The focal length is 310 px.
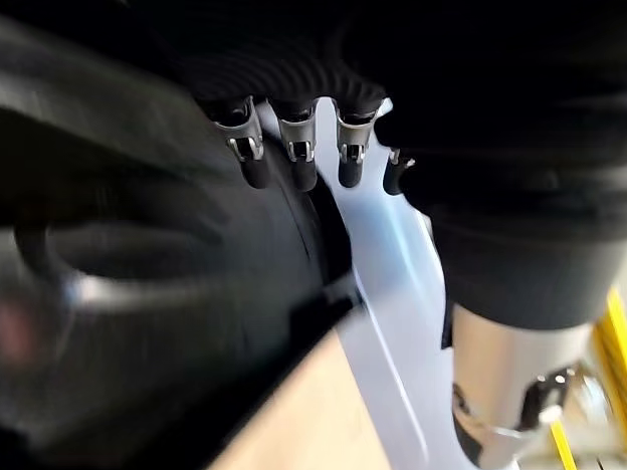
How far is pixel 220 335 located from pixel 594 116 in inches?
6.28

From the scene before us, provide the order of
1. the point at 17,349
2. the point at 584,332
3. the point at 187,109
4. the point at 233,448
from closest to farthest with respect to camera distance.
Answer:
the point at 584,332 → the point at 17,349 → the point at 233,448 → the point at 187,109

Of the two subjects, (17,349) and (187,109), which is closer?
(17,349)

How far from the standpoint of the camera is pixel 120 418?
0.121 metres

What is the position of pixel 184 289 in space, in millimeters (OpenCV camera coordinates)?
(-63, 27, 153)

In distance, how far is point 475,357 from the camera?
7.8 cm

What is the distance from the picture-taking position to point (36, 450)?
0.119 metres

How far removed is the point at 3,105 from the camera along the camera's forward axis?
0.416 ft

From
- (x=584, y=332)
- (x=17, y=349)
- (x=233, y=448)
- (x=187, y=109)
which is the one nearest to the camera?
(x=584, y=332)

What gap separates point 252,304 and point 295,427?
0.236 feet

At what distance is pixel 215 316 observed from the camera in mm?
161

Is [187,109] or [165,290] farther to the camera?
[187,109]

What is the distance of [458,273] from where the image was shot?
0.229ft

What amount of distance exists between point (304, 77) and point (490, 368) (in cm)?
8.2

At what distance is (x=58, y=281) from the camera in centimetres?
12.9

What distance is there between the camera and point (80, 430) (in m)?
0.115

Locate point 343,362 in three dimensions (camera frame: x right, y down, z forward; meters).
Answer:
(0.020, 0.087, 0.209)

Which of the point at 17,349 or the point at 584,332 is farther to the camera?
the point at 17,349

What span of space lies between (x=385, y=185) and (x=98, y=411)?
158 millimetres

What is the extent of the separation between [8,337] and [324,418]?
0.154 meters

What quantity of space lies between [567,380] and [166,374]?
14.2 cm

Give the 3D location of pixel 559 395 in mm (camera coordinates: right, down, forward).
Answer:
(61, 40, 74)

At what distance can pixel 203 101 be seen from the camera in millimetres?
95
